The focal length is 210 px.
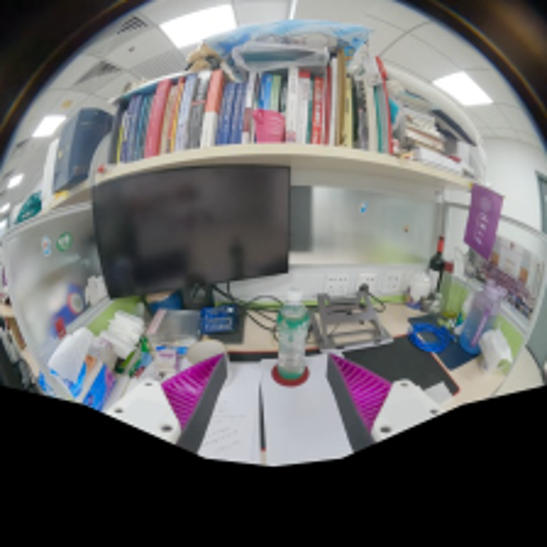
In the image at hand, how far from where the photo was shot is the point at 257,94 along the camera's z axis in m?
0.372

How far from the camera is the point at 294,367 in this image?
41.7 centimetres

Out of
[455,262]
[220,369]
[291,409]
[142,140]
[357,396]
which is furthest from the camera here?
[455,262]

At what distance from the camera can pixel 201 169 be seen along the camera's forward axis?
0.464 meters

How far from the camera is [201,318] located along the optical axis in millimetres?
624

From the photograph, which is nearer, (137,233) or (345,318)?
(137,233)

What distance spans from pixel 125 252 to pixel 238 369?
16.49 inches

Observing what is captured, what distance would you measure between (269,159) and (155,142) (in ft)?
0.973

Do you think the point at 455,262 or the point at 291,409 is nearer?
the point at 291,409

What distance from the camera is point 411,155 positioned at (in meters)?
0.377

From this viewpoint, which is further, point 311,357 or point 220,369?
point 311,357

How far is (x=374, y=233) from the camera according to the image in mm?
700

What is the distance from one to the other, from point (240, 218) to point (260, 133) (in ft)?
0.792

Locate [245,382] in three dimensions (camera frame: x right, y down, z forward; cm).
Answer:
(-6.5, 24.7, 43.6)

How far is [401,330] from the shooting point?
581 millimetres

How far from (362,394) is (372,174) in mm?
668

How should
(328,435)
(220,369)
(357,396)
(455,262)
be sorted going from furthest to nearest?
(455,262)
(328,435)
(220,369)
(357,396)

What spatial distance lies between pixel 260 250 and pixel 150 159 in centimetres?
38.4

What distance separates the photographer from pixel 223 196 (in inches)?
20.15

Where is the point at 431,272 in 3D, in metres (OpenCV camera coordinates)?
(0.608, -0.002, 0.663)

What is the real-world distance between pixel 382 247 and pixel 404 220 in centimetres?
14.1

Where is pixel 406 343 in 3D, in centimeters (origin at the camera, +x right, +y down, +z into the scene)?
(39.3, 20.8, 51.9)

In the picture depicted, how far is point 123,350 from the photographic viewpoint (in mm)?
402
